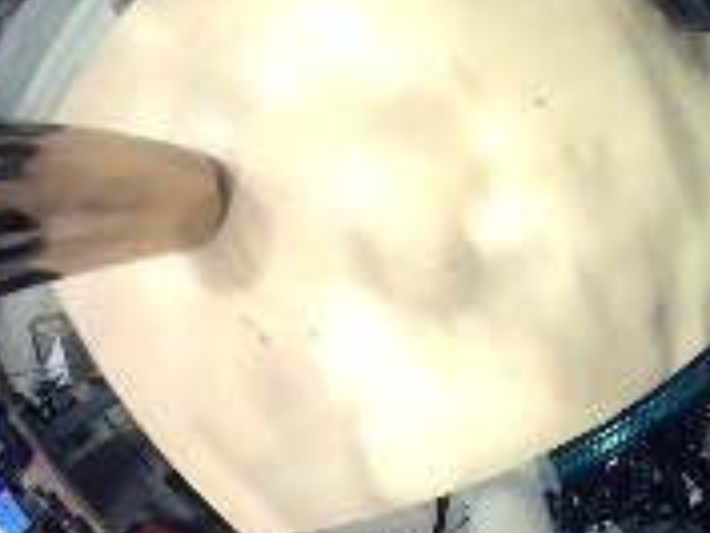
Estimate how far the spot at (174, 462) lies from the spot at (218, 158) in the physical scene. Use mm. About 432 millimetres apart.
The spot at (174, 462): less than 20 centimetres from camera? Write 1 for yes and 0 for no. 0
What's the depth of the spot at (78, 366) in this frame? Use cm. It's roughly 107.0 centimetres from the lens.
